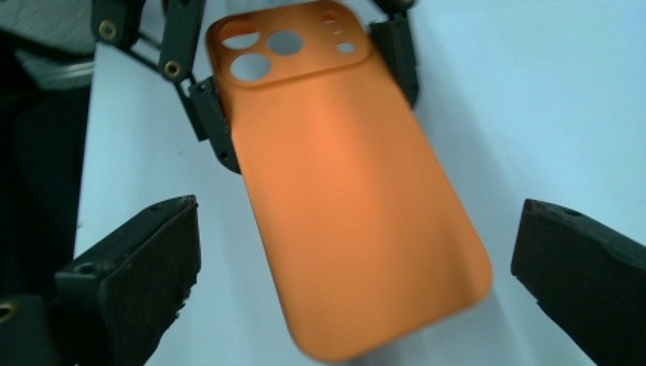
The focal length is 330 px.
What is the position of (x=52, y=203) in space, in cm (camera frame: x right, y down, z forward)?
(-21.2, 1.6, 25.8)

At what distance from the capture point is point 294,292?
0.10 m

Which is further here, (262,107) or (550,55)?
(550,55)

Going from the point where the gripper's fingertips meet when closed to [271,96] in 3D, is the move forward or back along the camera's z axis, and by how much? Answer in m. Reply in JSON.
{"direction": "forward", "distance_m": 0.027}

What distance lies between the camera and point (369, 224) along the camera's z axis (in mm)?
117

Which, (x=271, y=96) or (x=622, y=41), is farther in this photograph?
(x=622, y=41)

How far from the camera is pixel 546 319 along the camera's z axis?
16.0 cm

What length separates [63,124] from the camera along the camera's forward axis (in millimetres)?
286

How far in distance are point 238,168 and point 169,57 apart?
0.161 feet

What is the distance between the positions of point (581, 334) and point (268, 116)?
0.387 ft

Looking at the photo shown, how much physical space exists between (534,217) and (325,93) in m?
0.09

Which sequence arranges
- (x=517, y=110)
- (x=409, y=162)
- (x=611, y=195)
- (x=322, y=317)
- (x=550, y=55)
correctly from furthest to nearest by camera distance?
(x=550, y=55)
(x=517, y=110)
(x=611, y=195)
(x=409, y=162)
(x=322, y=317)

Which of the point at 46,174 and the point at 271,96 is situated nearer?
the point at 271,96

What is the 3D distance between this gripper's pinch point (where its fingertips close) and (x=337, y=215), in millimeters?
9

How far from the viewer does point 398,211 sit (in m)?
0.12

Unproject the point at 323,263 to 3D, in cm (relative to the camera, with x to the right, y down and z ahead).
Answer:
(0.0, 2.7, 11.0)

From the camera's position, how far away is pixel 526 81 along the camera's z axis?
225 mm

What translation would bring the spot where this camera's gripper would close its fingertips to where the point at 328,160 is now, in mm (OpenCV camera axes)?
(-7, -15, 15)

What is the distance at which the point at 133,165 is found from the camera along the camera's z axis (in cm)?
20.1

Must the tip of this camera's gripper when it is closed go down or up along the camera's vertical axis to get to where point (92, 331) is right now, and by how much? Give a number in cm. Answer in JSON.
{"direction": "down", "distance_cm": 1.8}

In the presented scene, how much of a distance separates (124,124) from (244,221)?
10.9cm

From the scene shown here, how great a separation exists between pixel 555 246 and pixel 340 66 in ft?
0.35

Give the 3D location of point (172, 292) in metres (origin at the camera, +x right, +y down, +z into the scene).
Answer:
(-0.033, 0.024, 0.073)

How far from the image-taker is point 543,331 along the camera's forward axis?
15.7 cm

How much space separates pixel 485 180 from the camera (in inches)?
7.58

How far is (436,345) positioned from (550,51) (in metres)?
0.22

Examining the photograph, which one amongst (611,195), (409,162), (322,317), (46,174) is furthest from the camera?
(46,174)
